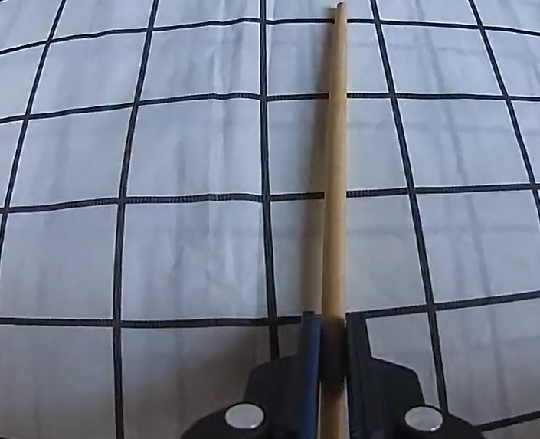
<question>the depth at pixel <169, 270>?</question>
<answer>13.8 centimeters</answer>
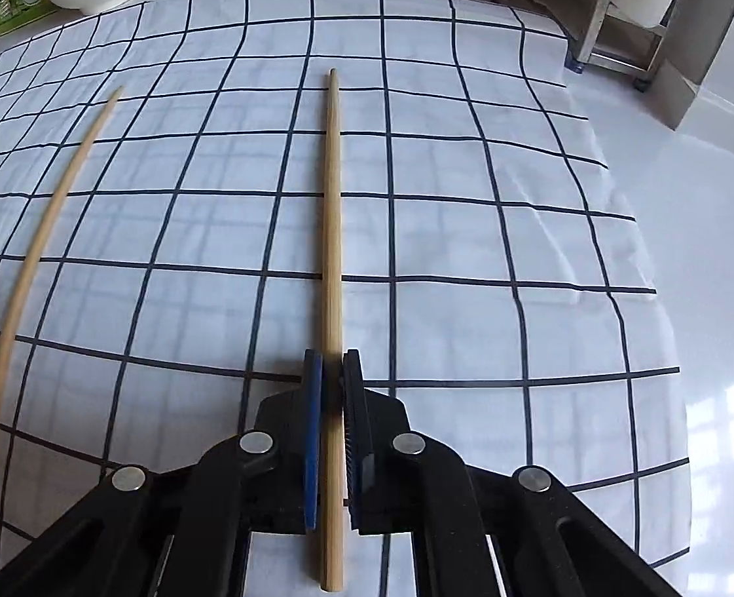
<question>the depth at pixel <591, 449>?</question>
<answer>11.9 centimeters</answer>
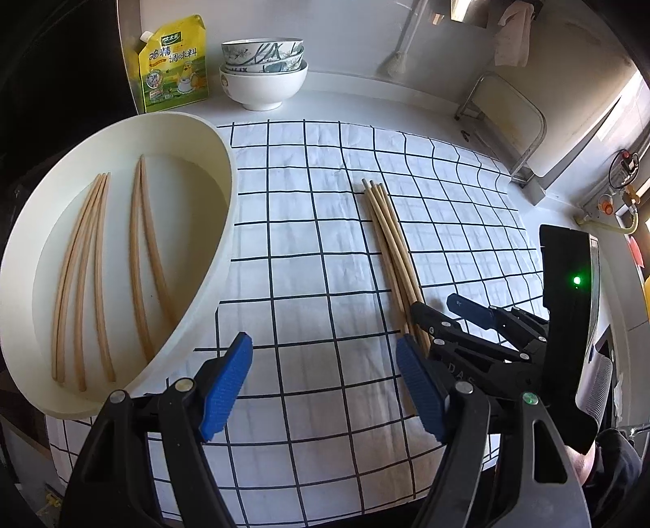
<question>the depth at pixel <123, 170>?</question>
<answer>20.1 centimeters</answer>
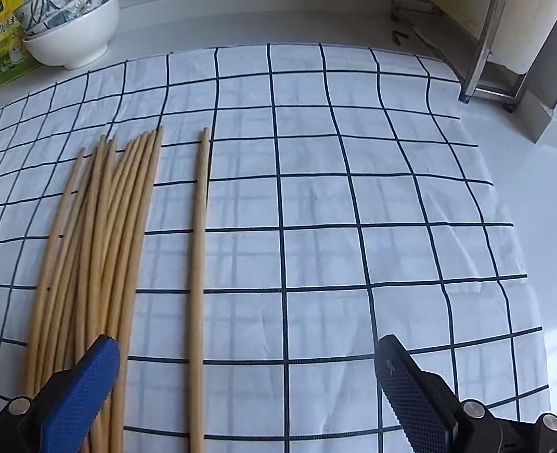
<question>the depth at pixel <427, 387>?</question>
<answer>7.4 centimeters</answer>
